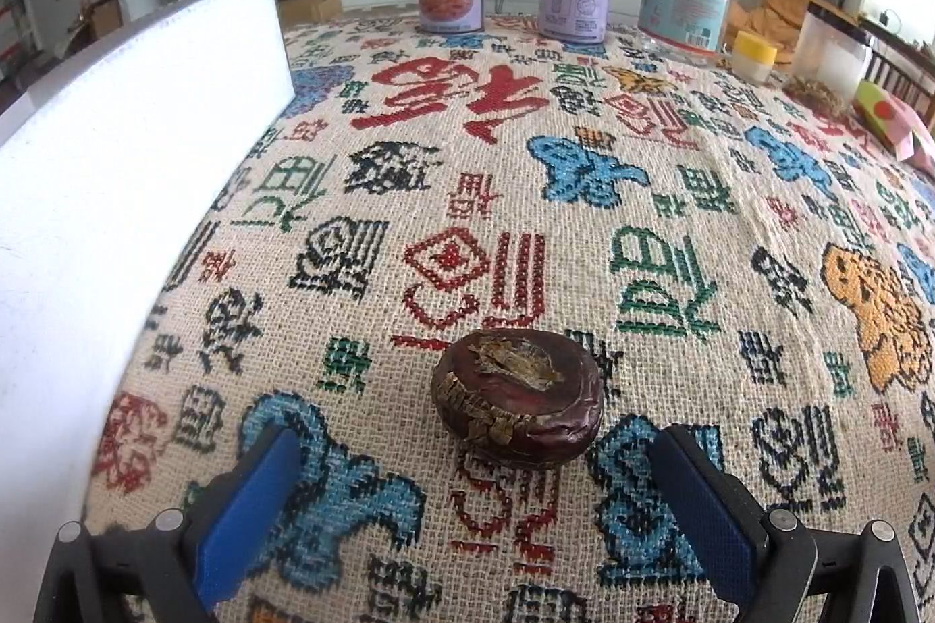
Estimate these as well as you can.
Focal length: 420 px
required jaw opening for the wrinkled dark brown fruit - 4.2 centimeters.
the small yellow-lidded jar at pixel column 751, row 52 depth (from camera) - 28.2 centimeters.
